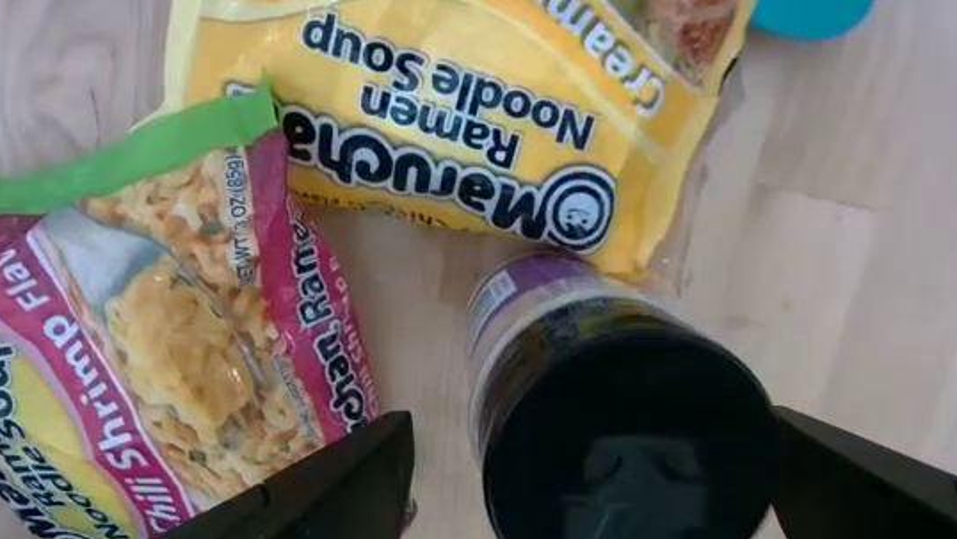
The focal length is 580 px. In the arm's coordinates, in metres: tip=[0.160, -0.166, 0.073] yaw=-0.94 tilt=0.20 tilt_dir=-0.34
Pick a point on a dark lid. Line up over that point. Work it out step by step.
Dark lid: at (616, 436)
Going straight down, the gripper lands at: (580, 426)
Error right in the picture: about 0.000 m
Error up in the picture: about 0.007 m
Picture right, in the arm's axes = (cos(yaw), sin(yaw)) = (cos(-0.94), sin(-0.94)) = (0.590, -0.808)
Picture up, in the arm's axes = (-sin(yaw), cos(yaw)) = (0.808, 0.590)
Move = error right * picture right + error up * picture up = 0.000 * (0.590, -0.808) + 0.007 * (0.808, 0.590) = (0.006, 0.004) m
New position = tip + move = (0.160, -0.166) + (0.006, 0.004) = (0.166, -0.162) m
Length of the move = sqrt(0.006^2 + 0.004^2) = 0.007 m
Lined up before the move (within 0.02 m)? 0.007 < 0.02, so yes
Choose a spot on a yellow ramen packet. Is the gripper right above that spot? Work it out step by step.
Yellow ramen packet: at (486, 109)
Going straight down, the gripper lands at: (580, 426)
Error right in the picture: about -0.012 m
Error up in the picture: about 0.063 m
Picture right, in the arm's axes = (cos(yaw), sin(yaw)) = (cos(-0.94), sin(-0.94)) = (0.590, -0.808)
Picture up, in the arm's axes = (-sin(yaw), cos(yaw)) = (0.808, 0.590)
Move = error right * picture right + error up * picture up = -0.012 * (0.590, -0.808) + 0.063 * (0.808, 0.590) = (0.044, 0.047) m
New position = tip + move = (0.160, -0.166) + (0.044, 0.047) = (0.204, -0.119) m
Length of the move = sqrt(0.044^2 + 0.047^2) = 0.064 m
Lined up (within 0.02 m)? 0.064 >= 0.02, so no
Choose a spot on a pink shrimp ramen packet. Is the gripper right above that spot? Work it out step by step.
Pink shrimp ramen packet: at (150, 356)
Going straight down, the gripper lands at: (580, 426)
Error right in the picture: about -0.094 m
Error up in the picture: about 0.005 m
Picture right, in the arm's axes = (cos(yaw), sin(yaw)) = (cos(-0.94), sin(-0.94)) = (0.590, -0.808)
Picture up, in the arm's axes = (-sin(yaw), cos(yaw)) = (0.808, 0.590)
Move = error right * picture right + error up * picture up = -0.094 * (0.590, -0.808) + 0.005 * (0.808, 0.590) = (-0.051, 0.079) m
New position = tip + move = (0.160, -0.166) + (-0.051, 0.079) = (0.109, -0.087) m
Length of the move = sqrt((-0.051)^2 + 0.079^2) = 0.094 m
Lined up (within 0.02 m)? 0.094 >= 0.02, so no
